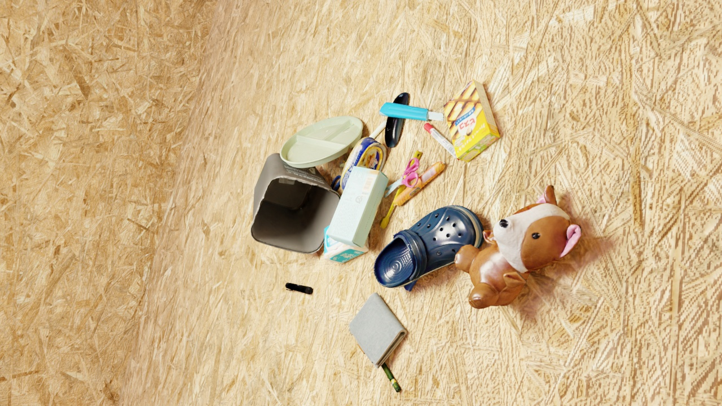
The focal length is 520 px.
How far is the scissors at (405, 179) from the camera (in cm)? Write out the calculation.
Edges: (416, 157), (384, 197)
Real span across the line of sight ≈ 11.0 cm
Apparent span = √((416 - 384)² + (197 - 157)²) = 51 px
Distance from the camera = focal length × real span / apparent span = 520 × 11.0 / 51 = 112.2 cm
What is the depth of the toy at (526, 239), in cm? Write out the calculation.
Edges: (469, 304), (580, 226)
Real span across the line of sight ≈ 20.6 cm
Apparent span = √((580 - 469)² + (304 - 226)²) = 136 px
Distance from the camera = focal length × real span / apparent span = 520 × 20.6 / 136 = 78.8 cm
